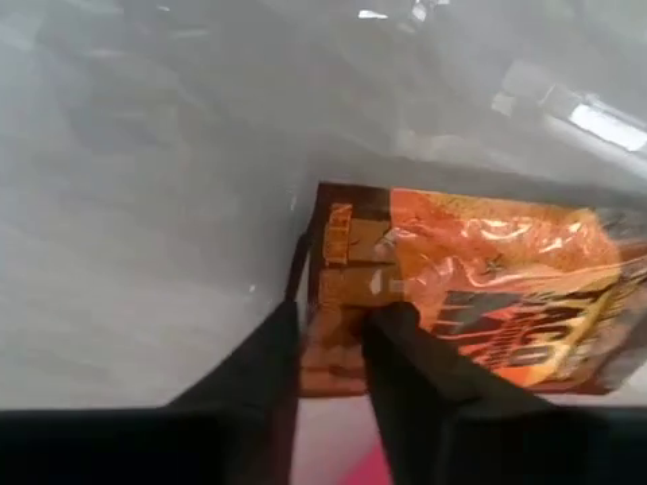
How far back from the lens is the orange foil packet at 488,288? I'd estimate 11.1 cm.
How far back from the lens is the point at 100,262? I'd estimate 11.2 cm.
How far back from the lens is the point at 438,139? I'd estimate 10.3 cm.
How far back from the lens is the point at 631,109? I'd estimate 10.4 cm.
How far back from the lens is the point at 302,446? I'd estimate 17.8 cm.
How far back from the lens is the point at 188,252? I'd estimate 11.3 cm.
